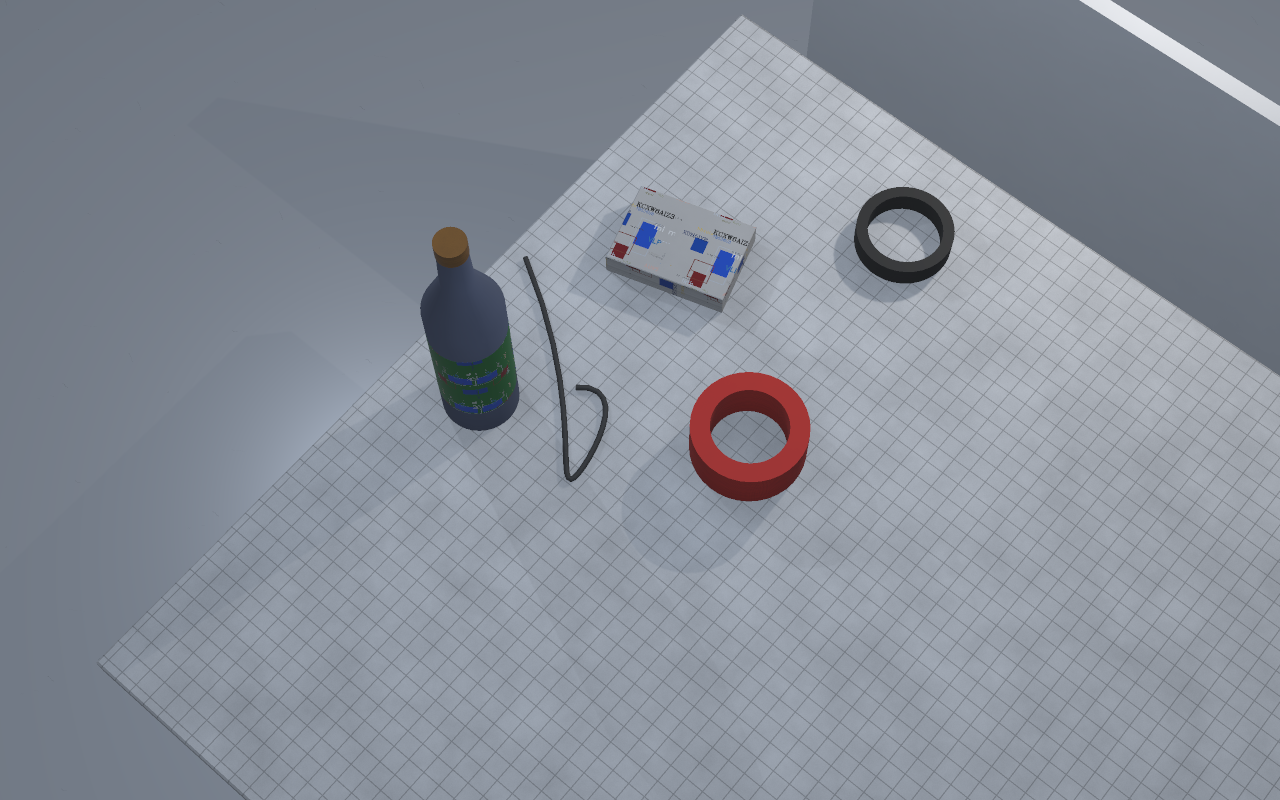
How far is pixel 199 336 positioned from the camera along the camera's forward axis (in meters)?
2.549

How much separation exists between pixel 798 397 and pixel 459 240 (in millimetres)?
393

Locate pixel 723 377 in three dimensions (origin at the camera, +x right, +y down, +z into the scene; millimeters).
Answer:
(80, -21, 1787)

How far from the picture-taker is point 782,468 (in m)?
1.747

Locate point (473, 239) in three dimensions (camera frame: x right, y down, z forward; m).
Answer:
(-0.232, -0.224, 2.609)

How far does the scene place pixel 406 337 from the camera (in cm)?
254.6

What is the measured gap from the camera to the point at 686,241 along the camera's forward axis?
6.147 ft

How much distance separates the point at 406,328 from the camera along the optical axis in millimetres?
2551

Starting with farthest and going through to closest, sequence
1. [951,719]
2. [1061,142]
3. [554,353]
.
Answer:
[1061,142] → [554,353] → [951,719]

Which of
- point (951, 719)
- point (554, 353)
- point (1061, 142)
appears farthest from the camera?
point (1061, 142)

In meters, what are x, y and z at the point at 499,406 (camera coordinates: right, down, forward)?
(-0.134, 0.006, 1.785)

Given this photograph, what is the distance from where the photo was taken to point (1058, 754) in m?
1.679

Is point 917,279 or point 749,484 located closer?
point 749,484

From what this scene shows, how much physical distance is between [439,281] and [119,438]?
102.9 cm

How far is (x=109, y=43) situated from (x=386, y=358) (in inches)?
26.74

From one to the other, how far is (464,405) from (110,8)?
1.326 metres

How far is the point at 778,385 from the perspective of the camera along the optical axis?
5.850ft

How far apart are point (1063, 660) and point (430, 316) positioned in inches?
25.83

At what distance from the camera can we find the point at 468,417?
1.792m

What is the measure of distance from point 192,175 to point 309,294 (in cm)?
26.4

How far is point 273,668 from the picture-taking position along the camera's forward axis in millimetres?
1719

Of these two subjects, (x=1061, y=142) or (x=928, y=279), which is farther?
(x=1061, y=142)

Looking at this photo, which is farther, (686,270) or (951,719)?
(686,270)
